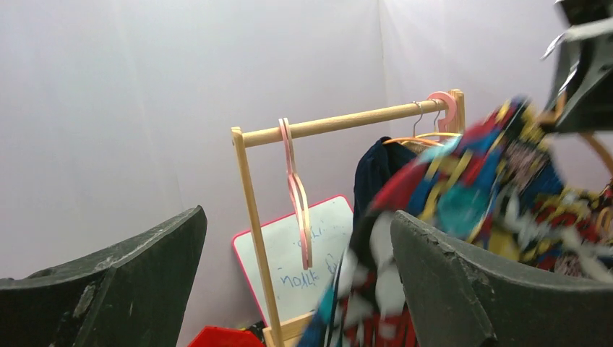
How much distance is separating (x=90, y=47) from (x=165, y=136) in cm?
25.3

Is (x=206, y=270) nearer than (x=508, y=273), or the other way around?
(x=508, y=273)

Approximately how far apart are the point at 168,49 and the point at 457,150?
0.764 metres

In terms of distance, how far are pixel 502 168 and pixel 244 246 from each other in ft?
2.496

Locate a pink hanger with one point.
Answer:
(296,195)

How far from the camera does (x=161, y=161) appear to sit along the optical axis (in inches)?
31.66

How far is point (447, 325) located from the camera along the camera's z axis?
3.56 inches

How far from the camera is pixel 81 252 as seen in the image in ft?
2.372

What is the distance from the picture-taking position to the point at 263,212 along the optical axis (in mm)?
972

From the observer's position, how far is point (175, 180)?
0.825 meters

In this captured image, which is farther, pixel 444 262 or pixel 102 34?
pixel 102 34

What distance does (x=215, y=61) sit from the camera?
84.3 centimetres

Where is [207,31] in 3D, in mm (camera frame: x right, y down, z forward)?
(-249, -385, 825)

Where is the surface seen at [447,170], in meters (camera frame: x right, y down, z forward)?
(0.121, -0.005, 0.257)

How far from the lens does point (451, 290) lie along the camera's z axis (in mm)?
88

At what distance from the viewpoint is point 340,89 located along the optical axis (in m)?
1.049

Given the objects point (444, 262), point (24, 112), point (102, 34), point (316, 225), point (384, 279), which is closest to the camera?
point (444, 262)

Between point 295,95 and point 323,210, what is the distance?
0.385 metres
